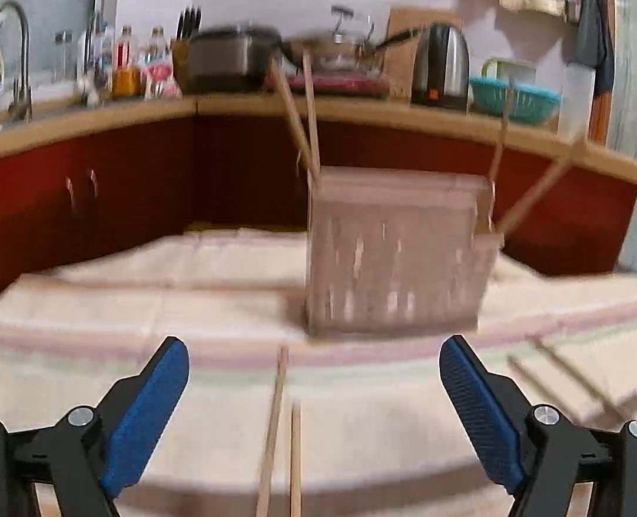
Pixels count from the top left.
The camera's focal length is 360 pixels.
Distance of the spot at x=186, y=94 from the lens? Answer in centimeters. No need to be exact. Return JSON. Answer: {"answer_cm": 105}
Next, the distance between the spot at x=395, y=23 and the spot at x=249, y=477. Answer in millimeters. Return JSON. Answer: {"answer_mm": 1319}
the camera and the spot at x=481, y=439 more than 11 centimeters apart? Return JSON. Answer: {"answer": false}
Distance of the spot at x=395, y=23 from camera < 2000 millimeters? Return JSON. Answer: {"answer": true}
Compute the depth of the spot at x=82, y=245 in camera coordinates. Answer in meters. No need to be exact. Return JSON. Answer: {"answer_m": 0.65}
